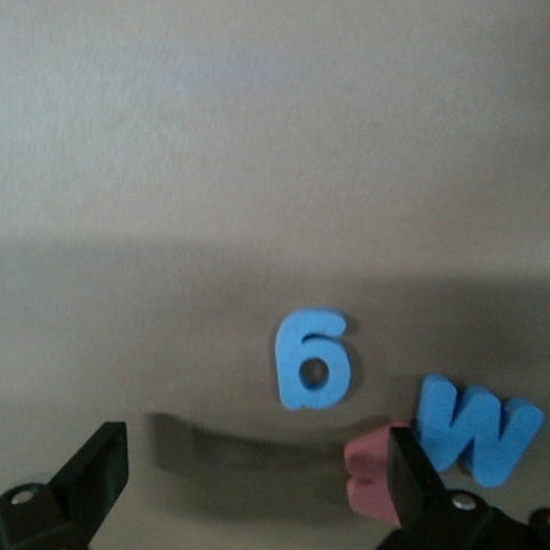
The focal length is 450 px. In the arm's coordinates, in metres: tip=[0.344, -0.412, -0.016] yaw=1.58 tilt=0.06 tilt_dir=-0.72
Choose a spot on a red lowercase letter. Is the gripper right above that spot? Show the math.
Red lowercase letter: pixel (369, 472)
Spot straight below the gripper: (258, 447)
Gap right in the picture ~ 0.040 m
Gap up in the picture ~ -0.002 m
Picture right, in the arm's axes = (cos(yaw), sin(yaw)) = (cos(1.58), sin(1.58)) = (-0.009, 1.000)
Picture up, in the arm's axes = (-sin(yaw), cos(yaw)) = (-1.000, -0.009)
Move = gap right * picture right + gap up * picture up = 0.040 * (-0.009, 1.000) + (-0.002) * (-1.000, -0.009) = (0.002, 0.040) m
Target = tip + move = (0.344, -0.412) + (0.002, 0.040) = (0.346, -0.372) m
Length of the move = sqrt(0.002**2 + 0.040**2) = 0.040 m
Lined up (within 0.02 m)? 0.040 >= 0.02, so no
